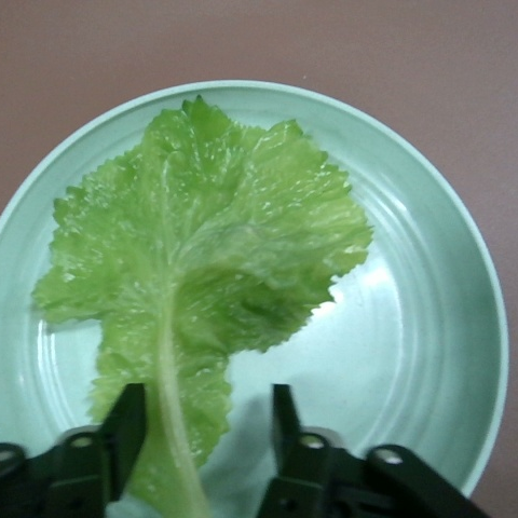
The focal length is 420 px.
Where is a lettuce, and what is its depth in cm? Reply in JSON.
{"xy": [201, 243], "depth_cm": 16.3}
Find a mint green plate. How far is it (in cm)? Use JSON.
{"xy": [397, 362], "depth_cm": 17.2}
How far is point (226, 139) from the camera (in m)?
0.180
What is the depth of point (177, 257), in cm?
16.2
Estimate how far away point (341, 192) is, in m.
0.176
